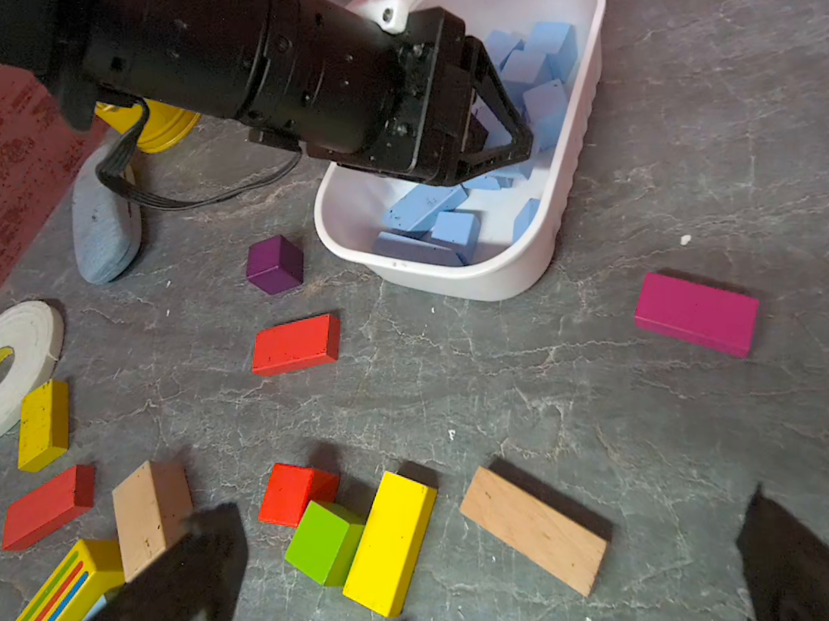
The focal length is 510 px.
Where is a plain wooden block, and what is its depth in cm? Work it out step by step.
Pixel: (549, 538)
Endpoints: (471, 486), (597, 569)
Apparent size = √((597 − 471)² + (569 − 486)²) = 151 px
Physical size ≈ 7.3 cm
Distance from the camera = focal length × physical size / apparent size = 510 × 7.3 / 151 = 24.7 cm
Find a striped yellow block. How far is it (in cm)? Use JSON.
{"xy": [89, 573], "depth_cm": 31.1}
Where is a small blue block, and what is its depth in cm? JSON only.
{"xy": [458, 226], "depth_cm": 35.7}
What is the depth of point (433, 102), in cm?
21.2
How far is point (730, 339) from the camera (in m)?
0.270
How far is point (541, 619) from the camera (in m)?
0.250
